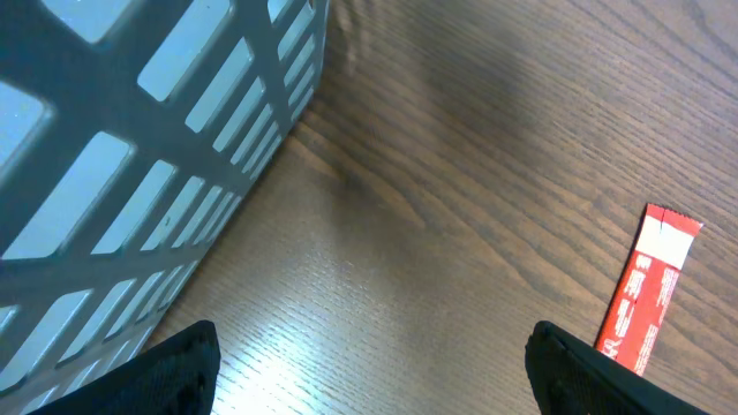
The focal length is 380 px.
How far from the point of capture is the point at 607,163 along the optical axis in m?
0.253

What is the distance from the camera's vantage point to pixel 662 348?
9.42 inches

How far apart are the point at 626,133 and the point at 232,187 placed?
0.853 ft

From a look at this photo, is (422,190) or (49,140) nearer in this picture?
(49,140)

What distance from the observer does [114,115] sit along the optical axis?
8.5 centimetres

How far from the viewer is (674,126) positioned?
10.24 inches

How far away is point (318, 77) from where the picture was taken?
231 mm

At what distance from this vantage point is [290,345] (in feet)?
0.736

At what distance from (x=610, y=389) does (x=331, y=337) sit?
0.182 m

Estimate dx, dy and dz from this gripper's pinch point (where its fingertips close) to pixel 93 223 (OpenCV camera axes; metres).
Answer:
(-0.075, -0.030, 0.007)

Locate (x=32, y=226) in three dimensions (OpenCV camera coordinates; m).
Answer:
(-0.075, 0.004, 0.082)

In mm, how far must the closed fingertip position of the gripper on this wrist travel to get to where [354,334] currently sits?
140

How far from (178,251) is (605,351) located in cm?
25.2

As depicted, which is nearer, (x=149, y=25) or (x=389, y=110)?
(x=149, y=25)

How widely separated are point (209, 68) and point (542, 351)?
0.117 m

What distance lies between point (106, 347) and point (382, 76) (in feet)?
0.697

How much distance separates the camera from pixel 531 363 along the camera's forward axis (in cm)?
9.4

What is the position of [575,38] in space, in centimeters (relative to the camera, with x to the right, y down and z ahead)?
(14.5, -12.0, 26.4)

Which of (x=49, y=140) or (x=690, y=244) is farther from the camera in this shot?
(x=690, y=244)

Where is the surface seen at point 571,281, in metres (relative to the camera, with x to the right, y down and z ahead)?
(0.129, 0.048, 0.241)

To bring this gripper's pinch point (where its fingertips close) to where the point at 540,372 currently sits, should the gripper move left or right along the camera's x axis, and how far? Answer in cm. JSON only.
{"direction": "right", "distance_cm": 4.1}

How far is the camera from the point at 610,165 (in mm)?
253

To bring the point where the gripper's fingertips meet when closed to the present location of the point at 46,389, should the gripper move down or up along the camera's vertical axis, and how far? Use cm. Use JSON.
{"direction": "down", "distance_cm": 3.1}

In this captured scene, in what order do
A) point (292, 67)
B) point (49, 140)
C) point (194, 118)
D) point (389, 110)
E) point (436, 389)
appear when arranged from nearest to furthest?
point (49, 140)
point (194, 118)
point (292, 67)
point (436, 389)
point (389, 110)

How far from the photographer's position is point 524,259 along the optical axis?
9.47 inches

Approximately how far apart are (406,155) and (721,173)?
0.725ft

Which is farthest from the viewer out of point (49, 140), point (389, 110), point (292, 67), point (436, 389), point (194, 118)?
point (389, 110)
